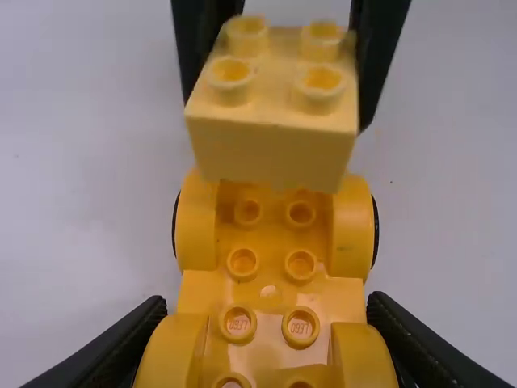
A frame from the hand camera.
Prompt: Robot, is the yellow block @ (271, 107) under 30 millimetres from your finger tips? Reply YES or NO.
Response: NO

